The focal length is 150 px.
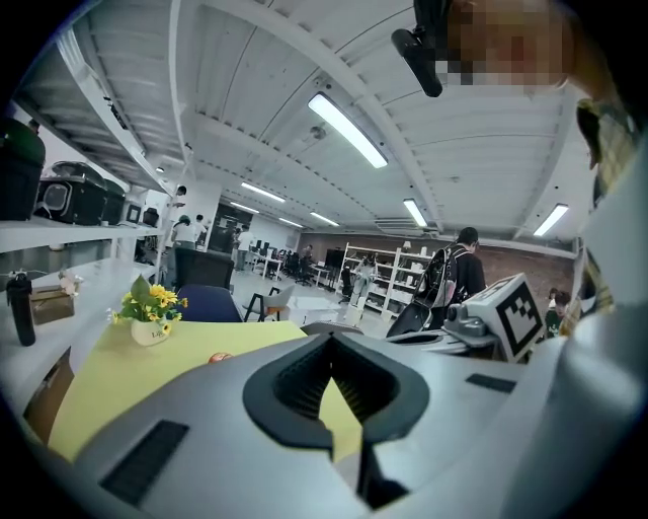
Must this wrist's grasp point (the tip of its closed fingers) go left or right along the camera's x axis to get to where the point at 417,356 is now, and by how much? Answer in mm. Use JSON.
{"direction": "right", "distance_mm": 39}

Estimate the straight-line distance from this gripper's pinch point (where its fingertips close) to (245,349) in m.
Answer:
0.54

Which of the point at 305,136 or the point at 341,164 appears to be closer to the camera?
the point at 305,136

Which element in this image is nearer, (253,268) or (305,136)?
(305,136)

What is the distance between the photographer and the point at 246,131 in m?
2.02

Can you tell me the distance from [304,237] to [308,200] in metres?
1.59

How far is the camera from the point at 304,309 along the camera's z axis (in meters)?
2.05

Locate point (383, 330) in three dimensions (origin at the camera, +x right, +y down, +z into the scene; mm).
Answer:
(1203, 1541, 2991)

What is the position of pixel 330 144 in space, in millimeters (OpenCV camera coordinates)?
(62, -1840, 2136)

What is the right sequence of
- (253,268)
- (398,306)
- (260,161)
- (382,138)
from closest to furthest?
1. (382,138)
2. (260,161)
3. (398,306)
4. (253,268)

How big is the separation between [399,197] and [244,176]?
4.17 metres

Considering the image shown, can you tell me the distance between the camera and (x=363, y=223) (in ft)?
16.09

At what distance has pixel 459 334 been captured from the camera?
132mm

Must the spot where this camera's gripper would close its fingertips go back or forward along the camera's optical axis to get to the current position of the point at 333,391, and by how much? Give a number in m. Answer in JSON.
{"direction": "forward", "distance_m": 0.272}

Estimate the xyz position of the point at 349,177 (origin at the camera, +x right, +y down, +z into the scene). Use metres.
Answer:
(0.481, -1.689, 2.969)

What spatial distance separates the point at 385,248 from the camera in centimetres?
463.5

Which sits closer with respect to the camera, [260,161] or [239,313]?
[239,313]

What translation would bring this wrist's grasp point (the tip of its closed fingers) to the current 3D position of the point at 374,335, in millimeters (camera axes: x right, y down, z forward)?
(909, 1426, 2619)

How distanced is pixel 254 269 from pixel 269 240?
3.895 ft

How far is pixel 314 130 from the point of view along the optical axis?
4.714ft

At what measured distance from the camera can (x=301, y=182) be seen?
3642mm

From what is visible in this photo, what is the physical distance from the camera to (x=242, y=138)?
6.782 feet

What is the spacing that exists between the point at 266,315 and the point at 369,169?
9.325 feet

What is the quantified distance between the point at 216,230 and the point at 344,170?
4946 mm

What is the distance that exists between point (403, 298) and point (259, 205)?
553.7 centimetres

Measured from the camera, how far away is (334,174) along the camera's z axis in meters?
3.00

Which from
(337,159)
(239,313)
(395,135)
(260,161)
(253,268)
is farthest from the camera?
(253,268)
